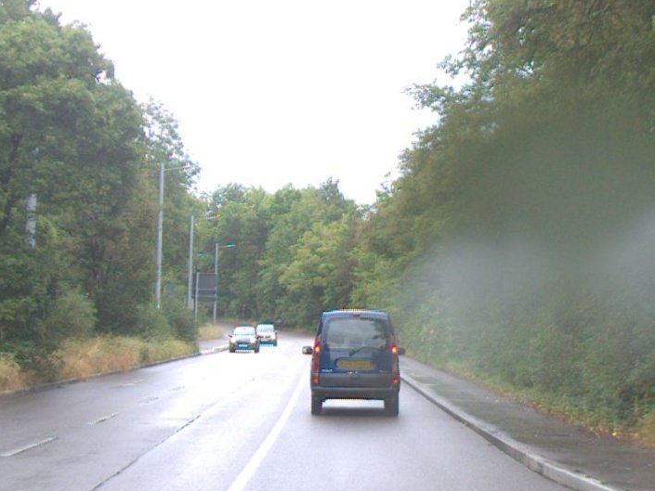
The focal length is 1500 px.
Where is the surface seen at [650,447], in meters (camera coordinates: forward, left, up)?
(17.64, -3.85, -2.29)

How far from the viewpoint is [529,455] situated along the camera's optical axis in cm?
1680

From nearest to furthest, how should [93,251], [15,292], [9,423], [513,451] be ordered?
[513,451] < [9,423] < [15,292] < [93,251]

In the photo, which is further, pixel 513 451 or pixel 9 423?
pixel 9 423

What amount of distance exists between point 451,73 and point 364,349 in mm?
22478

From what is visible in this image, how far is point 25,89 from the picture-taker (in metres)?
33.9

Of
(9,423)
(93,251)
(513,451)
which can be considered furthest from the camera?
(93,251)

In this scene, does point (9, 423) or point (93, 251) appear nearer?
point (9, 423)

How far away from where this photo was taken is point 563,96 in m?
26.3

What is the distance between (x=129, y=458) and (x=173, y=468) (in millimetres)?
1272

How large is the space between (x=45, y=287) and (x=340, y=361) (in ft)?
35.6

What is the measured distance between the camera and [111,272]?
56.4m

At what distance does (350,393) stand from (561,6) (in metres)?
7.43

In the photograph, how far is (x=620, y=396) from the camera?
2227 centimetres

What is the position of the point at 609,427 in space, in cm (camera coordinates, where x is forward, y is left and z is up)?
(2162, -411, -253)

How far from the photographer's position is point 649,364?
19.6 m

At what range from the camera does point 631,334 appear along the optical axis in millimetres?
21294

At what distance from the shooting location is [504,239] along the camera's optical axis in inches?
1614

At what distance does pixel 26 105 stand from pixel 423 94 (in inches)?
655

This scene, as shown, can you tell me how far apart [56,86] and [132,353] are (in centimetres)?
1979

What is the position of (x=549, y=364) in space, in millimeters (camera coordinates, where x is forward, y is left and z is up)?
(30435, -4550, -2308)

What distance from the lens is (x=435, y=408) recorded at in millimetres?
29092
